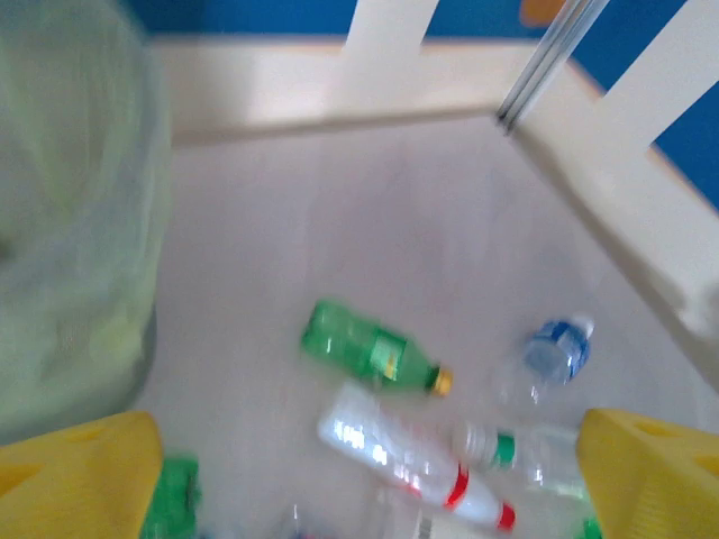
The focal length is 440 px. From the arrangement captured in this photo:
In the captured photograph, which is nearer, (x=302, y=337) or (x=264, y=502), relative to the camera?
(x=264, y=502)

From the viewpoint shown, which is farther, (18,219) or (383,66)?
(383,66)

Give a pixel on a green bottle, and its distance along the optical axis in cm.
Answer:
[365,346], 43.1 cm

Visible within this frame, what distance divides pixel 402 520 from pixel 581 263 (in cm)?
48.8

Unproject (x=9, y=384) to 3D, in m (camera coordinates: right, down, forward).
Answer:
(-0.150, 0.050, 0.187)

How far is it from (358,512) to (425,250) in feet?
1.07

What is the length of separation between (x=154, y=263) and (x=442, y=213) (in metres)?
0.46

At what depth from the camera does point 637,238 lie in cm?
72.3

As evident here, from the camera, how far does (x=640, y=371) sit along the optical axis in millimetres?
589

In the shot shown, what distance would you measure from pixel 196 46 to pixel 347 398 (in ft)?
1.38

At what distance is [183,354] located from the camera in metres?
0.43

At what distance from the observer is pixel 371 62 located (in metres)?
0.63

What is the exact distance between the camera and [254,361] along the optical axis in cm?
44.9

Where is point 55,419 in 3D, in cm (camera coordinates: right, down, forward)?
(-19.9, 9.8, 28.6)

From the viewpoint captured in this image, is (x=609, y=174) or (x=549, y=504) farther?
(x=609, y=174)

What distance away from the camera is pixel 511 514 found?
41.1cm

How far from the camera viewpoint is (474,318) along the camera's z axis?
1.828 feet

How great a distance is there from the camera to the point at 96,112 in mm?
275
